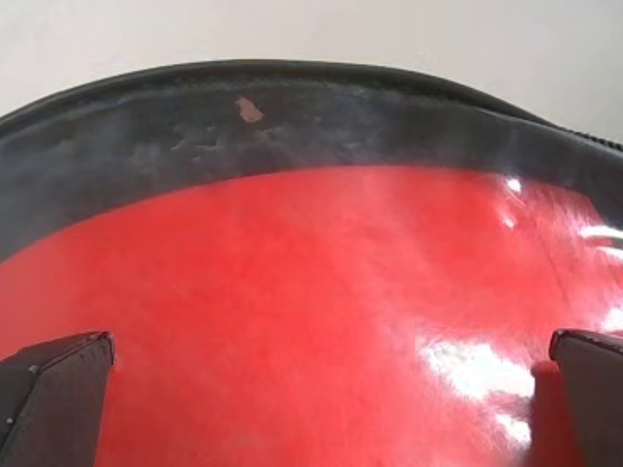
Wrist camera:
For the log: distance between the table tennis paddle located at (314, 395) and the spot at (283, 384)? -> 0.5 cm
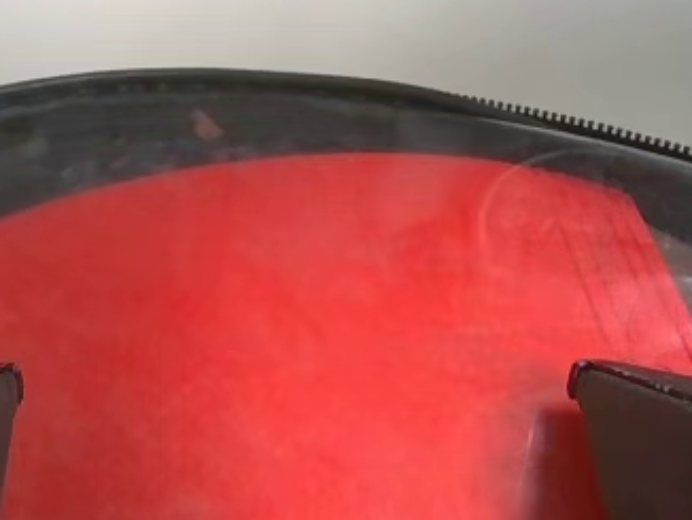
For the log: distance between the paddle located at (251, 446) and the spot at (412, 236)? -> 4.4 cm
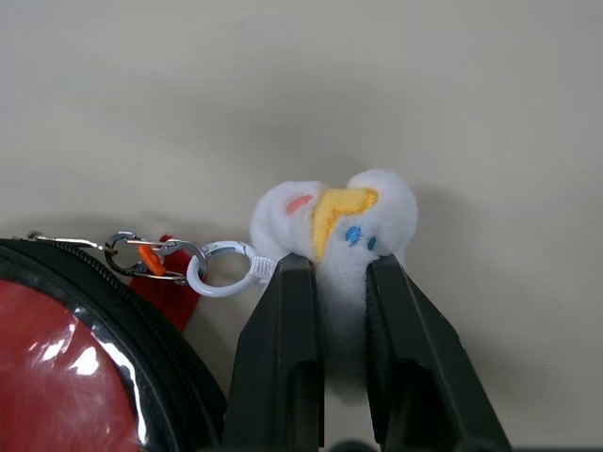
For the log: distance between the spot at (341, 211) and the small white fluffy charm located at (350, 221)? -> 0.4 cm
